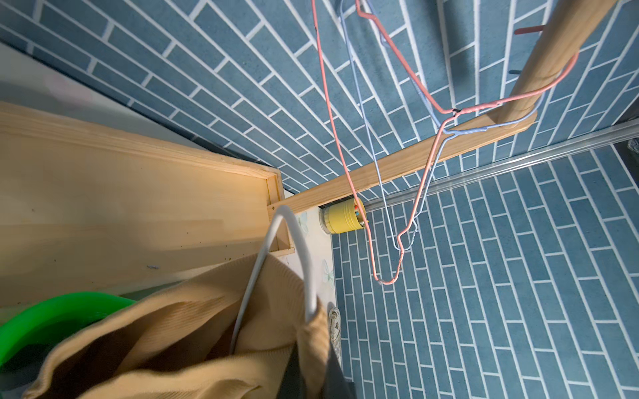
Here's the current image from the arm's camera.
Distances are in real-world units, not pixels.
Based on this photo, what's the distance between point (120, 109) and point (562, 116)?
946 mm
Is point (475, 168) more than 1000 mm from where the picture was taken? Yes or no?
No
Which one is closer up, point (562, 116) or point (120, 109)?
Point (120, 109)
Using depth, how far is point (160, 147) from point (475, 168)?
875 mm
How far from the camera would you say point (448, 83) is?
423 mm
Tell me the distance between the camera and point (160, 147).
402 mm
